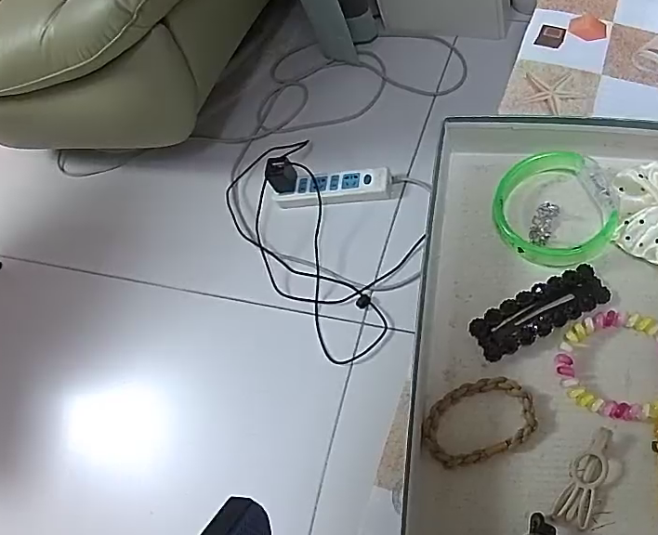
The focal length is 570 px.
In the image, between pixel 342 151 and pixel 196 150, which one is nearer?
pixel 342 151

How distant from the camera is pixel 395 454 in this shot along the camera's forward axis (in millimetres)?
304

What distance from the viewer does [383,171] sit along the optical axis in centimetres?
104.8

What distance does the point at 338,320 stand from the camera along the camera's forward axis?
3.216 feet

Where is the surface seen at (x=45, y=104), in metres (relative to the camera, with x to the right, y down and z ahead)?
(-0.608, -0.345, 1.061)

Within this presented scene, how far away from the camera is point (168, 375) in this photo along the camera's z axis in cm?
105.3

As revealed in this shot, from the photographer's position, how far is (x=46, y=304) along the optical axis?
125.0 cm

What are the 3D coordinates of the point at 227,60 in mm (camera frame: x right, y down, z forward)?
(-224, -417, 1107)

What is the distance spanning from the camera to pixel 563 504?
25.8cm

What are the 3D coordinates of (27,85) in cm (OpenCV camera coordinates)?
(-61.8, -36.6, 98.9)

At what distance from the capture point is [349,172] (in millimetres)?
1079

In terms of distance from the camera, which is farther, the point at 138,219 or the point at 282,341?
the point at 138,219

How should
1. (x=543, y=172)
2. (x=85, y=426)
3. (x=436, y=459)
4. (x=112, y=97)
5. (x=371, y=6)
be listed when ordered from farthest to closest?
(x=371, y=6) > (x=85, y=426) > (x=112, y=97) > (x=543, y=172) > (x=436, y=459)

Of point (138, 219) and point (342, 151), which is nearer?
point (342, 151)

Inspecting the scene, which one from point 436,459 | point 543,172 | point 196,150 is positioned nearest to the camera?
point 436,459

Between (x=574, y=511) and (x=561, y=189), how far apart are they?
7.72 inches

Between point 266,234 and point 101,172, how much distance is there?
0.556 meters

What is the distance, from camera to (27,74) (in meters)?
0.955

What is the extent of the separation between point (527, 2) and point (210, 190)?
2.569 feet

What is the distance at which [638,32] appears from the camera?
1.241 ft

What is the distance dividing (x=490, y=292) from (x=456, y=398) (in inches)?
2.61

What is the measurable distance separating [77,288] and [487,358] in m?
1.145

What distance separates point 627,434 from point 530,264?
0.377ft
